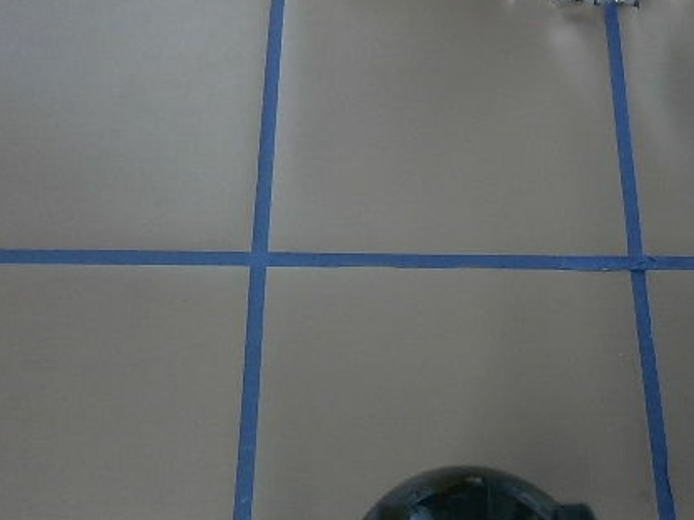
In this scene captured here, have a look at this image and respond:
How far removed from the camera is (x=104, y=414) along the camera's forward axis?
0.46m

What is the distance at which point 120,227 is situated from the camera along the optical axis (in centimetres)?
50.5

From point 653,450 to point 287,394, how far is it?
0.22 m

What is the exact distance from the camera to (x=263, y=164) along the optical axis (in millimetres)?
521

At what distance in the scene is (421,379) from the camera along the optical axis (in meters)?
0.46

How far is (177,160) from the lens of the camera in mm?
523

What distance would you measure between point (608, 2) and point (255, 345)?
1.203 feet

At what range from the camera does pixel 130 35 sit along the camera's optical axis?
564 mm

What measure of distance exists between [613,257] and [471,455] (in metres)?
0.16

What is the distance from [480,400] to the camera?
0.45 metres

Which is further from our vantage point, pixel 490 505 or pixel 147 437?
pixel 147 437

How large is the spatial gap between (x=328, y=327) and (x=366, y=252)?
55 mm

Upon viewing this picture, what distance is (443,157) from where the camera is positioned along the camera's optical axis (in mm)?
520

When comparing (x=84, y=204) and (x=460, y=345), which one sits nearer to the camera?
(x=460, y=345)

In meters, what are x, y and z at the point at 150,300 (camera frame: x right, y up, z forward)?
(-0.119, -0.025, 0.485)

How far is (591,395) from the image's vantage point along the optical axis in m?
0.45

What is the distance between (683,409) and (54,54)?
48.0cm

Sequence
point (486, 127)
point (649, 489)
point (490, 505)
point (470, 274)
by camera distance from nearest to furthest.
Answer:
point (490, 505)
point (649, 489)
point (470, 274)
point (486, 127)

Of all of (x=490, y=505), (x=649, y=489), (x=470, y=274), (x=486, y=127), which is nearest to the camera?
(x=490, y=505)

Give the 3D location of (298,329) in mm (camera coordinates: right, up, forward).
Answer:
(-29, -42, 475)

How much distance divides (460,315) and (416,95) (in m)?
0.16

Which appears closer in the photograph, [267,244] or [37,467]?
[37,467]

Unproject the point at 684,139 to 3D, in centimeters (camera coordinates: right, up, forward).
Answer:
(23.7, 8.5, 52.2)
